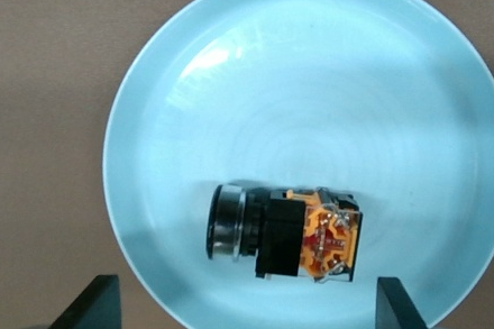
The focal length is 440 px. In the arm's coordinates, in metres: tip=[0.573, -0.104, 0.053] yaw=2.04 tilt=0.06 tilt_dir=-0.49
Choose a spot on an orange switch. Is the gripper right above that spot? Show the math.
Orange switch: pixel (289, 235)
Where the gripper would land: (255, 270)
Error right in the image ≈ 0.016 m
Error up in the image ≈ 0.016 m
Image right, in the arm's axes = (cos(yaw), sin(yaw)) = (cos(2.04), sin(2.04)) = (-0.452, 0.892)
Image up, in the arm's axes = (-sin(yaw), cos(yaw)) = (-0.892, -0.452)
Move = error right × image right + error up × image up = 0.016 × (-0.452, 0.892) + 0.016 × (-0.892, -0.452) = (-0.022, 0.007) m
Target = tip + move = (0.573, -0.104) + (-0.022, 0.007) = (0.551, -0.097) m
Length of the move = √((-0.022)² + 0.007²) = 0.023 m
Lined up (within 0.02 m)? 0.023 ≥ 0.02, so no
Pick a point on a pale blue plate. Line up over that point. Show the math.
Pale blue plate: pixel (305, 8)
Where the gripper would land: (255, 270)
Error right in the image ≈ 0.025 m
Error up in the image ≈ 0.115 m
Image right, in the arm's axes = (cos(yaw), sin(yaw)) = (cos(2.04), sin(2.04)) = (-0.452, 0.892)
Image up, in the arm's axes = (-sin(yaw), cos(yaw)) = (-0.892, -0.452)
Move = error right × image right + error up × image up = 0.025 × (-0.452, 0.892) + 0.115 × (-0.892, -0.452) = (-0.114, -0.030) m
Target = tip + move = (0.573, -0.104) + (-0.114, -0.030) = (0.459, -0.134) m
Length of the move = √((-0.114)² + (-0.030)²) = 0.118 m
Lined up before the move (within 0.02 m)? 0.118 ≥ 0.02, so no
